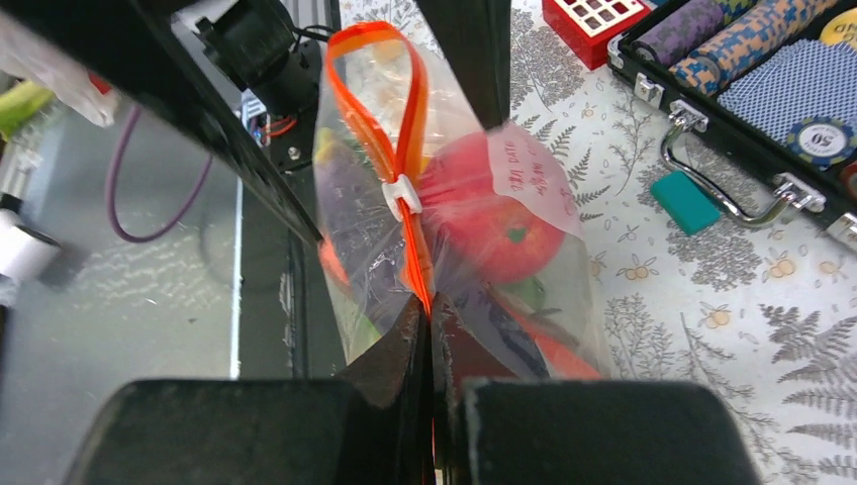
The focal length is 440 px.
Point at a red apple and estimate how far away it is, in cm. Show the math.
Position in the image: (483, 222)
Endpoints: (433, 157), (529, 276)
Size in pixels = √((529 - 433)² + (276 - 157)²) = 153 px
Real size ≈ 6.1 cm
Distance = focal length · real size / size in pixels = 440 · 6.1 / 153 = 17.5 cm
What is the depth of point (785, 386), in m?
0.28
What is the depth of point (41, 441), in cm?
44.7
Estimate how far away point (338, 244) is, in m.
0.17
